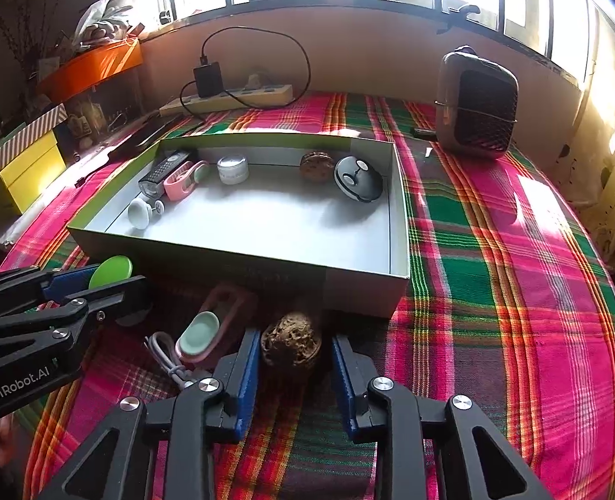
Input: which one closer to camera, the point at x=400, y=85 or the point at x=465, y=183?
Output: the point at x=465, y=183
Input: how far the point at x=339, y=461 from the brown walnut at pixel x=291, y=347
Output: 5.7 centimetres
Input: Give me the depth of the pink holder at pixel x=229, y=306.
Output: 12.1 centimetres
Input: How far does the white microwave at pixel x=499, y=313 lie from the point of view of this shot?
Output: white microwave not visible
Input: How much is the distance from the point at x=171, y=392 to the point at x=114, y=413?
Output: 6.2 centimetres
